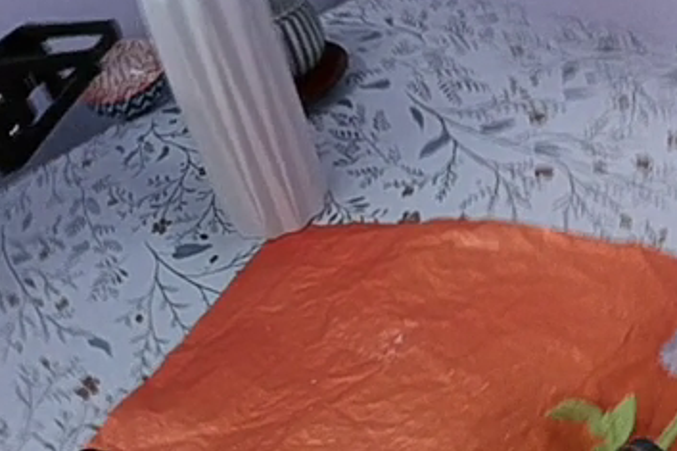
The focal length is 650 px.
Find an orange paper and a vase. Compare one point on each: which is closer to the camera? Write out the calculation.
Orange paper: pixel (346, 448), depth ≈ 30.4 cm
Vase: pixel (206, 16), depth ≈ 37.9 cm
Comparison: 30.4 < 37.9
Closer: orange paper
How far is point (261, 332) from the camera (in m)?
0.39
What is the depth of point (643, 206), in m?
0.41
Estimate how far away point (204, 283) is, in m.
0.45
